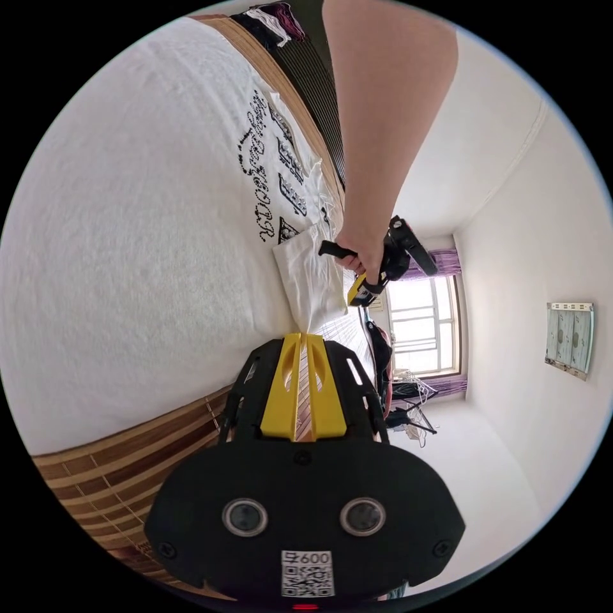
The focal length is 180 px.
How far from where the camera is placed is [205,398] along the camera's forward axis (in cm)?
11.4

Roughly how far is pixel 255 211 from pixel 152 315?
0.182m

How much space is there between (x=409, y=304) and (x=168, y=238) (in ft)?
18.337

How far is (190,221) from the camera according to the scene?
0.117m

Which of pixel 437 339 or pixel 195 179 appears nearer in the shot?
pixel 195 179

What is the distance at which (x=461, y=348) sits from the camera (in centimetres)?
399.3

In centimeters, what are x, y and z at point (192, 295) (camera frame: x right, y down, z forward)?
(-8.3, -1.3, 11.8)

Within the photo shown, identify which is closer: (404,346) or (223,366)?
(223,366)

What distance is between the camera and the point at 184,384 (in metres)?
0.101

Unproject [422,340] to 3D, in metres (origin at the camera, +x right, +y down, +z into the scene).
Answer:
(3.563, 0.802, 4.622)

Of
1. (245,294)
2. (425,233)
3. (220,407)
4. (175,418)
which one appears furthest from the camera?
(425,233)

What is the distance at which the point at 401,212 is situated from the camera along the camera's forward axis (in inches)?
115.41

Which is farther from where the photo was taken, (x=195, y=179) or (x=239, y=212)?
(x=239, y=212)

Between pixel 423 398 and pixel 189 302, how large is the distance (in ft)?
12.901

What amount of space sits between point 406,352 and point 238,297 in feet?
18.943

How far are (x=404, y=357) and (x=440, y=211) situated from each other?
410.6cm

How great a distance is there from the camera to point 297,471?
0.040 metres

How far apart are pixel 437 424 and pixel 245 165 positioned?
5.502m

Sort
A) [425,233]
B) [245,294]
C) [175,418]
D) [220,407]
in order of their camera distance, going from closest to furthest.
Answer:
[175,418] → [220,407] → [245,294] → [425,233]

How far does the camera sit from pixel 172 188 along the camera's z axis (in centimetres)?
9.7

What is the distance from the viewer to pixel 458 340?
407.2cm

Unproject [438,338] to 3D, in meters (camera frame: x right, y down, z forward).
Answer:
(4.038, 0.744, 4.420)

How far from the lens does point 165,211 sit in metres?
0.094
